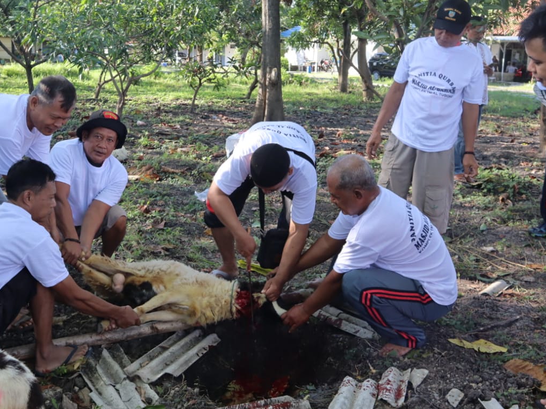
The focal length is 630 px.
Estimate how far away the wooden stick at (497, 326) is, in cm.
435.9
